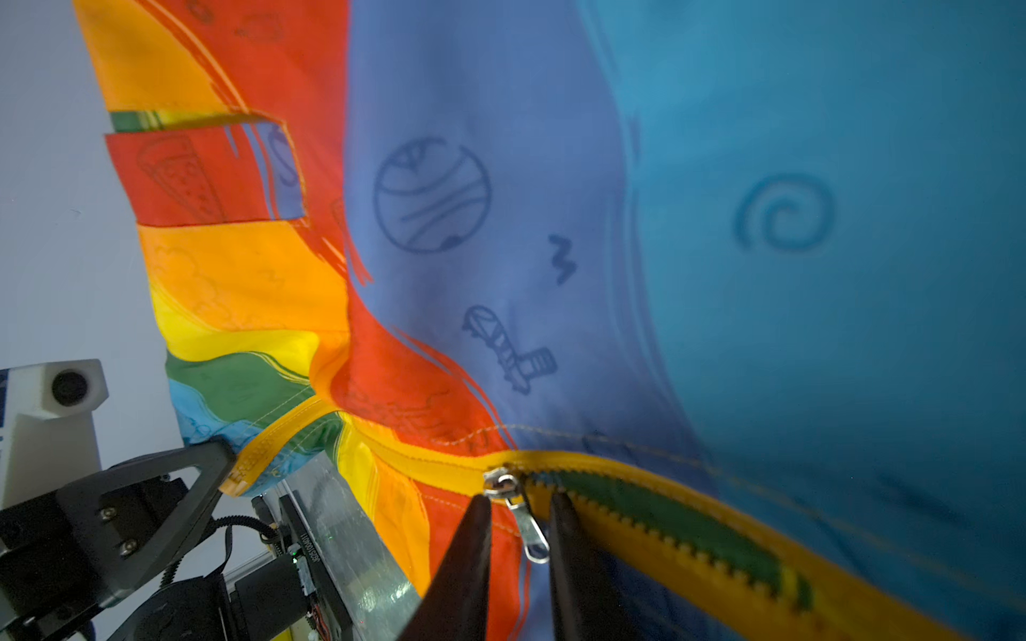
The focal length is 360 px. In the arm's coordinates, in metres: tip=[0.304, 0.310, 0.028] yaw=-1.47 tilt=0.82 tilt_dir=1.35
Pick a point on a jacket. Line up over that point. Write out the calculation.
Jacket: at (777, 221)
Where the gripper would land: (526, 503)
Gap right in the image ~ 0.048 m
Gap up in the image ~ 0.070 m
Image right, in the arm's axes = (cos(yaw), sin(yaw)) = (cos(-1.47), sin(-1.47)) = (0.101, -0.995)
Image up, in the arm's axes = (-sin(yaw), cos(yaw)) = (0.995, 0.101)
Move = gap right * image right + gap up * image up = 0.048 * (0.101, -0.995) + 0.070 * (0.995, 0.101) = (0.074, -0.041) m
New position = tip + move = (0.304, 0.310) + (0.074, -0.041) = (0.378, 0.269) m
Distance to move = sqrt(0.074**2 + (-0.041)**2) = 0.085 m
Lined up before the move (within 0.02 m)? 0.085 >= 0.02, so no
